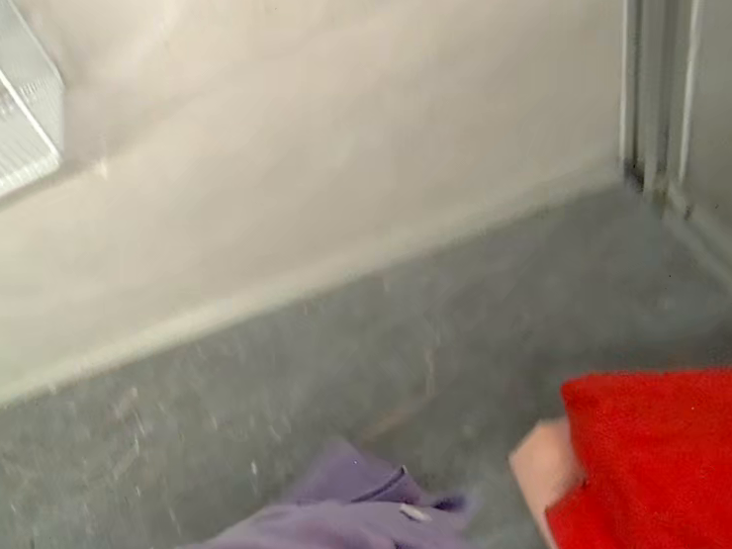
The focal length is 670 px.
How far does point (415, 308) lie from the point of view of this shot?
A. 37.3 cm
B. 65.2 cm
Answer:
B.
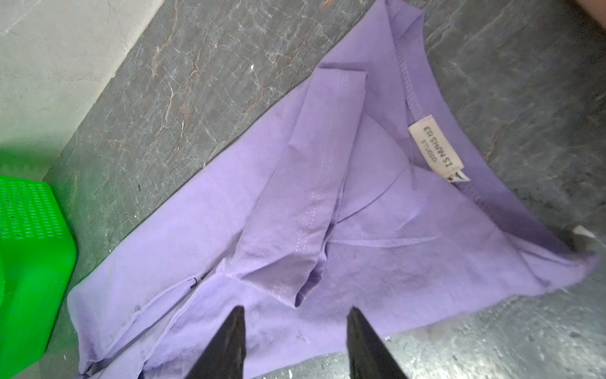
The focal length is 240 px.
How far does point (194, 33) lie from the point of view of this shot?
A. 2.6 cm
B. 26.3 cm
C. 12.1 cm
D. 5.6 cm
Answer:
B.
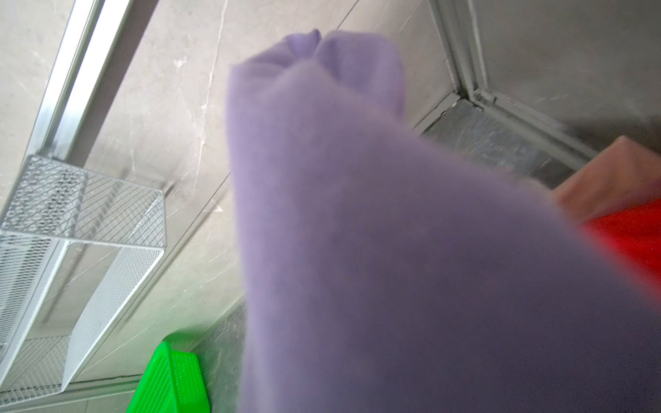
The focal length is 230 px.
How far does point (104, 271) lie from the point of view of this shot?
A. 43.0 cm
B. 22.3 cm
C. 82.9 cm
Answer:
A.
